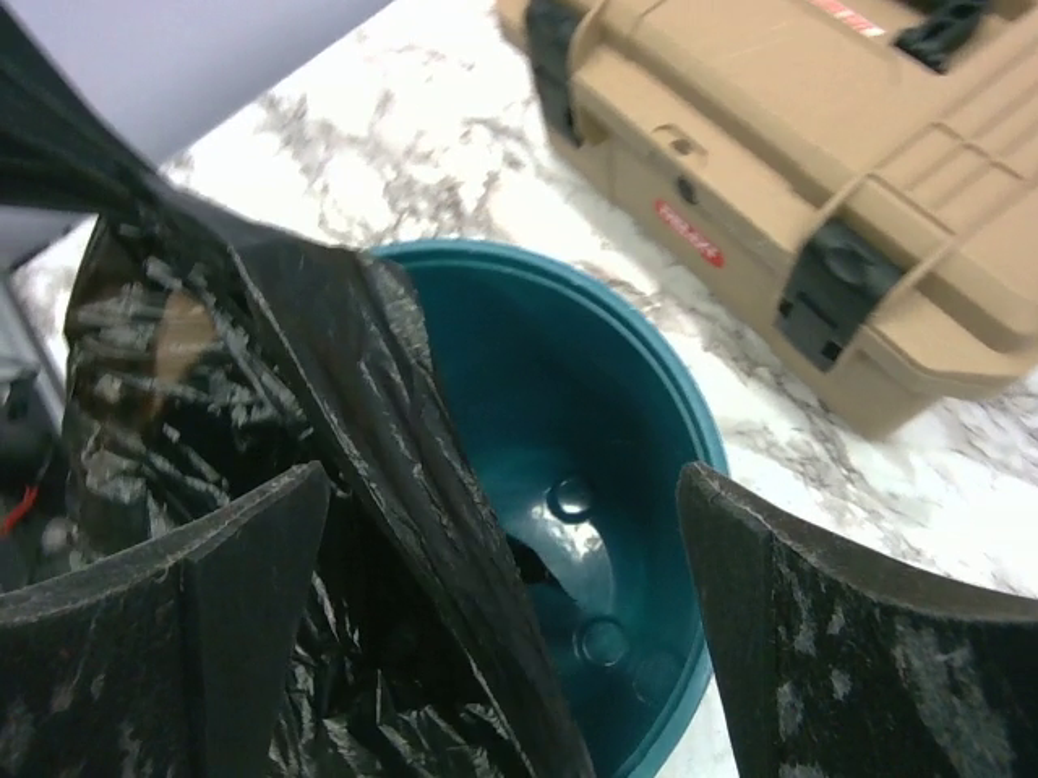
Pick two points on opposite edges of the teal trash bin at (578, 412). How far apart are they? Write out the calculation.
Physical size ≈ 18.8 cm
Edge pixels: (508, 246), (699, 700)
Size in pixels = sqrt((699 - 508)^2 + (700 - 246)^2) = 493 px
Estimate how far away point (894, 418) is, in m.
0.425
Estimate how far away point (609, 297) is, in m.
0.259
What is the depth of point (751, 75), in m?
0.363
